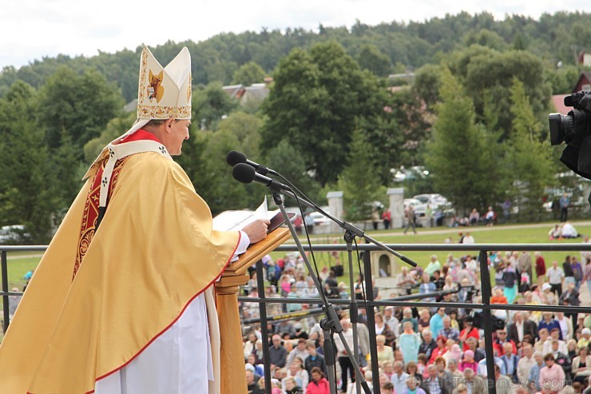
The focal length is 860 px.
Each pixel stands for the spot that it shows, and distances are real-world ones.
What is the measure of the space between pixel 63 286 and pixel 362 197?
152 feet

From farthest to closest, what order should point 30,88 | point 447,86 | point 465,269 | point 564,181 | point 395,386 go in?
1. point 30,88
2. point 447,86
3. point 564,181
4. point 465,269
5. point 395,386

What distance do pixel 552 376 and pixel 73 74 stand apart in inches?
2657

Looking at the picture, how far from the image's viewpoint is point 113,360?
370cm

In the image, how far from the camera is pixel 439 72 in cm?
6275

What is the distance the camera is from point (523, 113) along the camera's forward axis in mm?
51062

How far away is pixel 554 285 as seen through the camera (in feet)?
52.2

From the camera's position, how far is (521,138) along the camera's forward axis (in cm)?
4984

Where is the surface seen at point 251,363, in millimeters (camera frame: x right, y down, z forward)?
(-547, 2050, 10633)

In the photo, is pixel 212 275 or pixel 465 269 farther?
pixel 465 269

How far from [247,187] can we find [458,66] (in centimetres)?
1796

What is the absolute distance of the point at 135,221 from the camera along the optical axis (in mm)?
3752

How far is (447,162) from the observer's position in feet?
164

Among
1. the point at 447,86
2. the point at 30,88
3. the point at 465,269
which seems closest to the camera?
the point at 465,269

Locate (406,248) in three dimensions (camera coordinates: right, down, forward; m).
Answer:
(0.56, 0.26, 4.34)

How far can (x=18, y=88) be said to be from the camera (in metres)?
75.4

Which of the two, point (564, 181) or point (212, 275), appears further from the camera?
point (564, 181)

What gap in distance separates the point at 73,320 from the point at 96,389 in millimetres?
321

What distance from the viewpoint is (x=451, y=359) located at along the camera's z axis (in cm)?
1055

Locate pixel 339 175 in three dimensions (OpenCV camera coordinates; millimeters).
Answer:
(3050, -1484, 59281)

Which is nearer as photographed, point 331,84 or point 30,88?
point 331,84

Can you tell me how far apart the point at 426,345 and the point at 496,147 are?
3991 centimetres

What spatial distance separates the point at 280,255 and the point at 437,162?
18.1 meters
